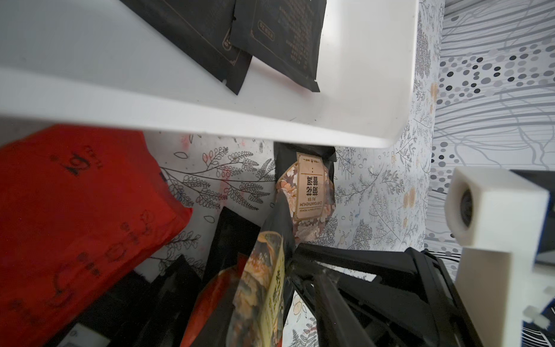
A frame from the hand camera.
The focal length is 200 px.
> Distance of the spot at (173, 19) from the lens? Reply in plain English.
The distance from the camera to the spot at (173, 19) is 89 millimetres.
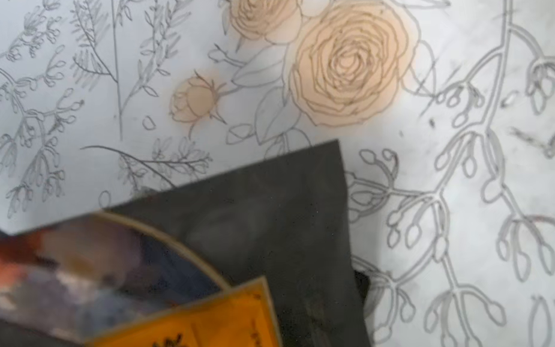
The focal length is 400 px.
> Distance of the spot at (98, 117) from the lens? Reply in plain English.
The distance from the camera to the spot at (98, 117) is 167 millimetres.
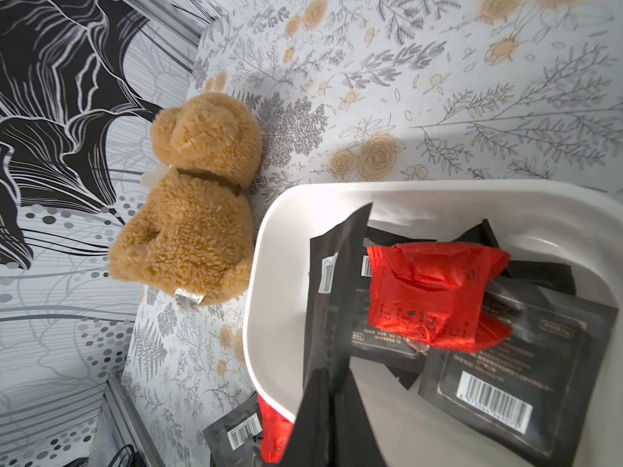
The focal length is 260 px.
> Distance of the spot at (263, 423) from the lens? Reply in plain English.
The distance from the camera to the spot at (263, 423) is 260 millimetres.
